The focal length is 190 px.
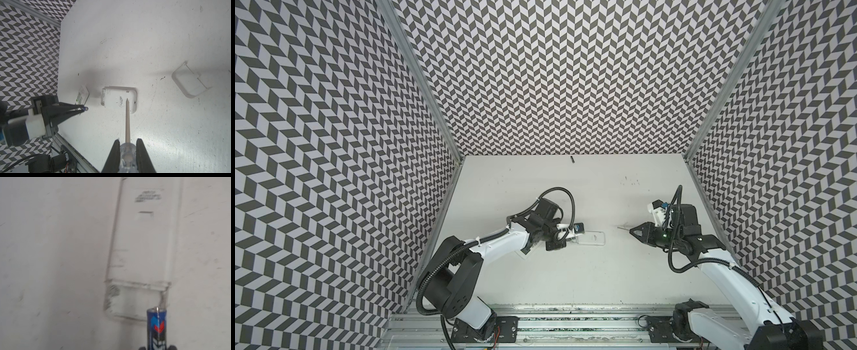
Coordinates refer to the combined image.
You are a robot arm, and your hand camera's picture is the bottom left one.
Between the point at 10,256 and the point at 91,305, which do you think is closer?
the point at 91,305

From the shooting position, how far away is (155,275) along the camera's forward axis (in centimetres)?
16.2

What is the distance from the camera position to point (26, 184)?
0.767 feet

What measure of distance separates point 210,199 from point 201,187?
1.4 cm

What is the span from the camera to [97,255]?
18.7cm

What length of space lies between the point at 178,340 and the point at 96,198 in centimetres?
14.1

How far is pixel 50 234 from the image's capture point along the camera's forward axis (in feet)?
0.696

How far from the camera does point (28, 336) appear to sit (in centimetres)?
20.7

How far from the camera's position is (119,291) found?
17.4 cm

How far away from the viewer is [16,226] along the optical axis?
232mm

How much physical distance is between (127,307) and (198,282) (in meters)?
0.063

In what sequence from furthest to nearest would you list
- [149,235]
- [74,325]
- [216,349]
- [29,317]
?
[29,317] > [74,325] > [149,235] > [216,349]

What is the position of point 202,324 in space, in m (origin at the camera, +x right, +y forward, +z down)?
(0.068, 0.144, 0.044)

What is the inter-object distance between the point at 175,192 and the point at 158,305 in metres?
0.094

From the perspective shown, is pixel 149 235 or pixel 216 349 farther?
pixel 149 235

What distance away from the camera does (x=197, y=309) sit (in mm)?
146

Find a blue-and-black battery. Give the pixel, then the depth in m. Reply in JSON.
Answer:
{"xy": [156, 336], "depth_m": 0.082}

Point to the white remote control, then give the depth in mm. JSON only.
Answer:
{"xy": [145, 226], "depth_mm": 170}

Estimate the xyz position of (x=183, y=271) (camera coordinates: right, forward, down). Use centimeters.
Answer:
(5.7, 15.3, 0.6)
